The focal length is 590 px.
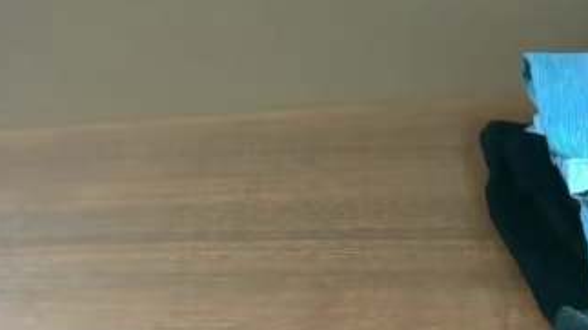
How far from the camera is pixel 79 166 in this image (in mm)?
587

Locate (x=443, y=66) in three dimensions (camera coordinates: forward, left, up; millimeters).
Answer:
(600, -152, 101)

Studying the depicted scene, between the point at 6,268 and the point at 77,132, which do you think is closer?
the point at 6,268

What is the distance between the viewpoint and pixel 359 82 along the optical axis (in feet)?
2.030

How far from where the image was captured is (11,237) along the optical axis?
488 mm

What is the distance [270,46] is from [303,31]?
3.8cm

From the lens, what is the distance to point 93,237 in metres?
0.472

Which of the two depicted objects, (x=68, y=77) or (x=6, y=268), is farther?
(x=68, y=77)

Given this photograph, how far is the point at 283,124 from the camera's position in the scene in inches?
23.84

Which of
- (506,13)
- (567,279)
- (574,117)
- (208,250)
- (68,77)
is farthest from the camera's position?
(68,77)

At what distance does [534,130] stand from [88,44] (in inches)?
17.91

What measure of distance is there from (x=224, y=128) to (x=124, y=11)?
0.528 feet

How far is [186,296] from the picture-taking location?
0.397m

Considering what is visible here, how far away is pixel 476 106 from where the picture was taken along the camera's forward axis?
0.587 meters

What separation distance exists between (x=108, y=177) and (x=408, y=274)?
304mm

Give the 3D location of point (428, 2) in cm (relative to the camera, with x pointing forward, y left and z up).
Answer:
(56.8, -13.1, 15.8)

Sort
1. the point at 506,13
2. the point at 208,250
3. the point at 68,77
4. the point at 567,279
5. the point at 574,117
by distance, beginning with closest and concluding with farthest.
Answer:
the point at 567,279
the point at 574,117
the point at 208,250
the point at 506,13
the point at 68,77

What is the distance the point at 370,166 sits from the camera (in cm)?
51.4

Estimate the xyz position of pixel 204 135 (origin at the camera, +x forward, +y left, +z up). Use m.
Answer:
(0.608, 0.092, 0.031)

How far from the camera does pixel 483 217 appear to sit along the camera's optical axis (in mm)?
430

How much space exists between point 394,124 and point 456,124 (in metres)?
0.058

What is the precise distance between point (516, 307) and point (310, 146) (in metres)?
0.254

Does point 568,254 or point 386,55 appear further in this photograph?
point 386,55
